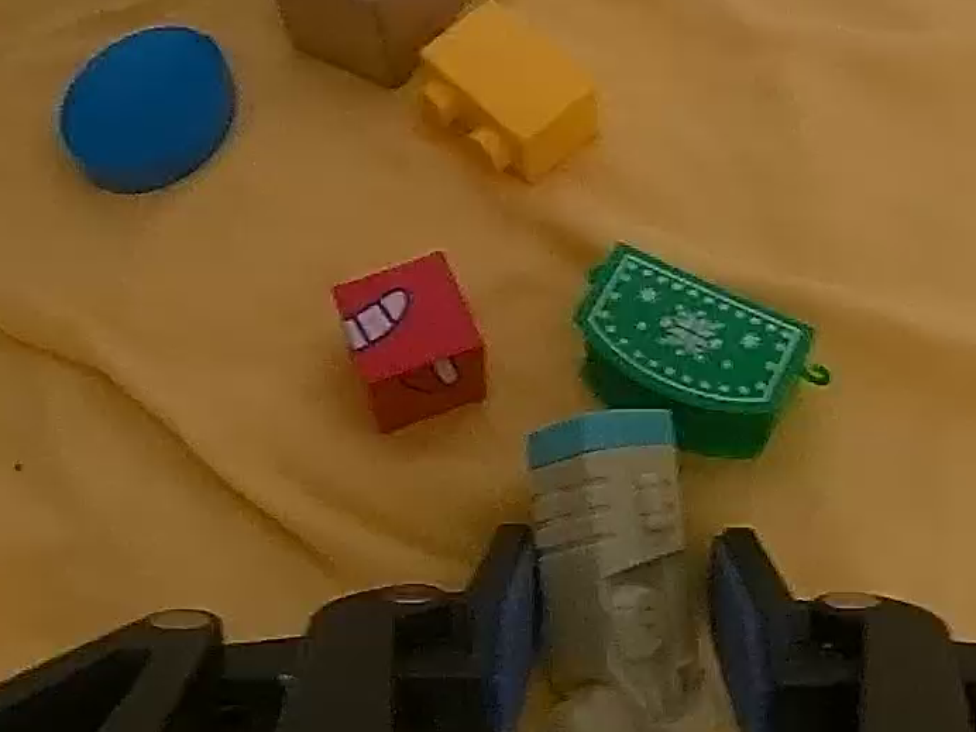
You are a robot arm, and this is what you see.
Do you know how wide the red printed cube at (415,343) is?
~2.0 cm
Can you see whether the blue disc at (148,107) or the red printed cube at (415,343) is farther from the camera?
the blue disc
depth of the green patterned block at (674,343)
~16.7 cm
